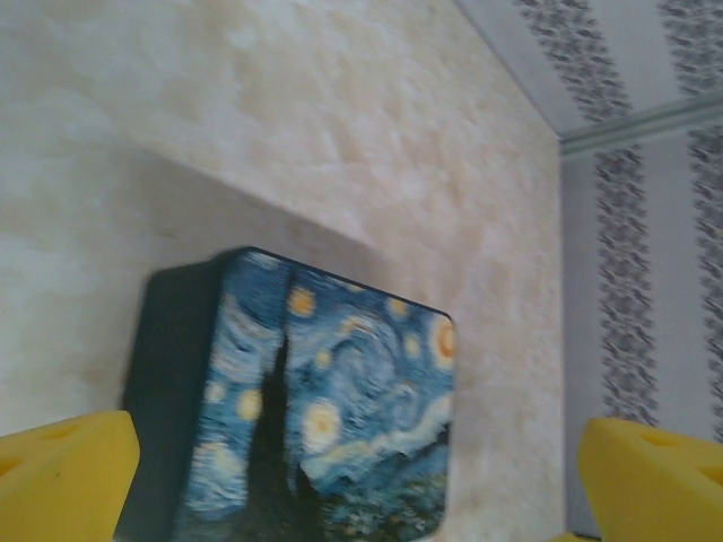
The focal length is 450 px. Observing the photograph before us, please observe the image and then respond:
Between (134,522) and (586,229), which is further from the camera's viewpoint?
(586,229)

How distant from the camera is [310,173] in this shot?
306 mm

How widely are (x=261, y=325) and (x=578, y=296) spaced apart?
0.703m

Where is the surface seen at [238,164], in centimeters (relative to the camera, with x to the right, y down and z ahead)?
(-6.8, -6.6, 26.3)

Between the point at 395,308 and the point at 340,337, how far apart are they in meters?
0.045

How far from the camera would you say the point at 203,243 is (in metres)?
0.242

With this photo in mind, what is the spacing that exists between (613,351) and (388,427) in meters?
0.606

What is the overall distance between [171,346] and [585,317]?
0.714 metres

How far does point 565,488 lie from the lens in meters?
0.674

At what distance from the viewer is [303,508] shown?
7.20 inches

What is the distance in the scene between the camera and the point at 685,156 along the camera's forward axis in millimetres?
686

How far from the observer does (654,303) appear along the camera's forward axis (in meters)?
0.669

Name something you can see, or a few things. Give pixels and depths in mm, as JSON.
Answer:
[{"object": "box lid", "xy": [329, 408], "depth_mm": 198}]

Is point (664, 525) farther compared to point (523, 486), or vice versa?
point (523, 486)

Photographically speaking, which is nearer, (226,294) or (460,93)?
(226,294)

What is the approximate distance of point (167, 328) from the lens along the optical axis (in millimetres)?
184

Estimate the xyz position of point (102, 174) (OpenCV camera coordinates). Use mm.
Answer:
(-118, -47, 206)

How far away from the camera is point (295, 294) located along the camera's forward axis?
0.189 meters
